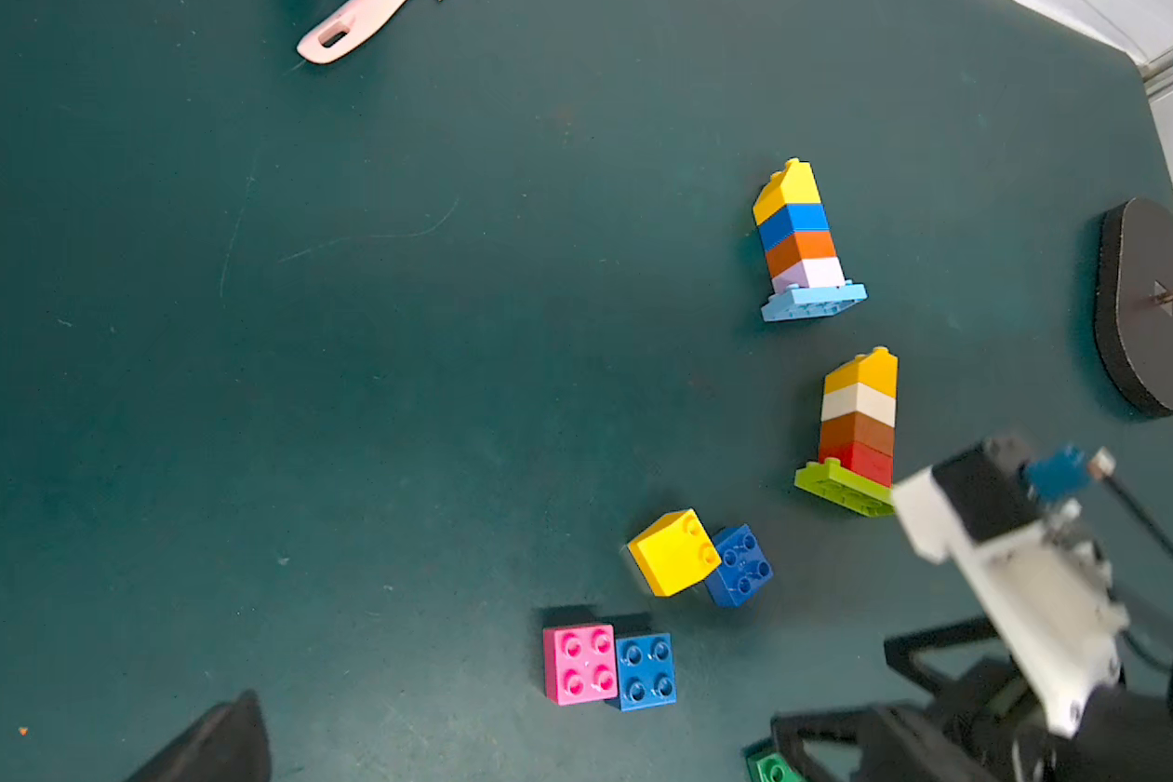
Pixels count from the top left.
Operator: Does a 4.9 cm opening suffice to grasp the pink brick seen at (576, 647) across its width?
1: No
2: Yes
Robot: 2
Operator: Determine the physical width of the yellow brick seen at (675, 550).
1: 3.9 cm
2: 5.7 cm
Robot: 1
